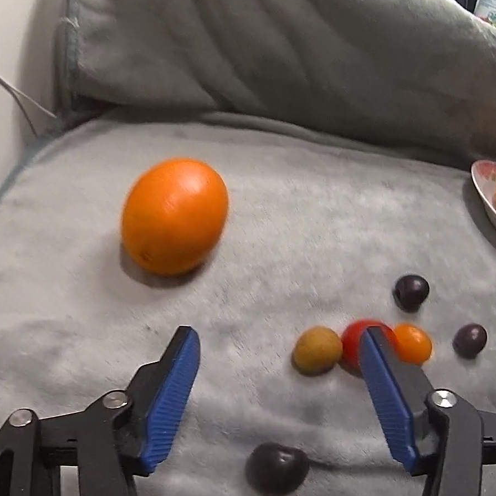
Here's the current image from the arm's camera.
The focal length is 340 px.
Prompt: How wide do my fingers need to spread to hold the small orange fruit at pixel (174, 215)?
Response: 0.059 m

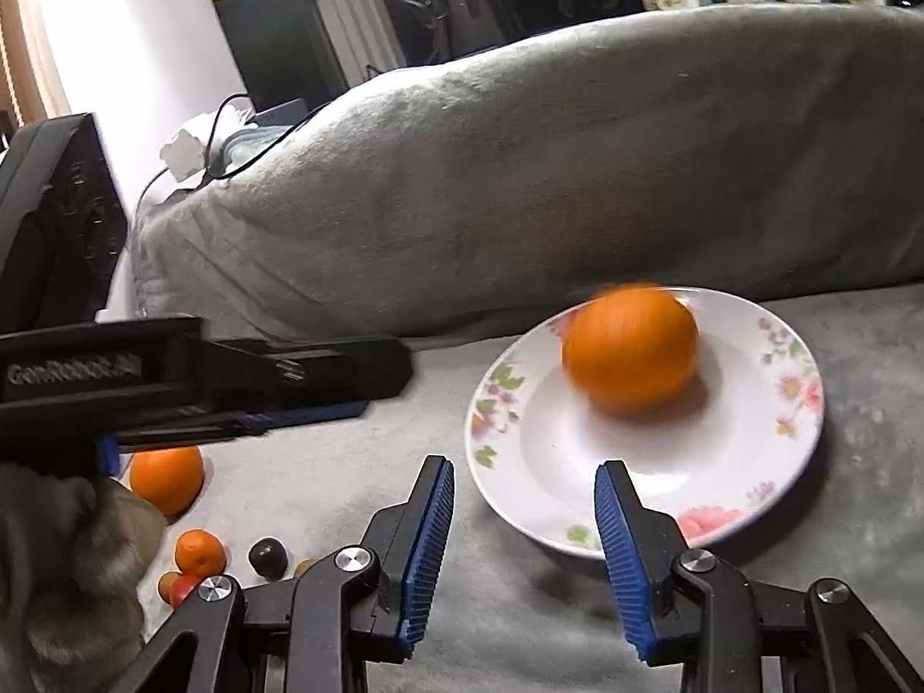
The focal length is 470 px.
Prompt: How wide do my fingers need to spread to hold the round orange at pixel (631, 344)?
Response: 0.064 m

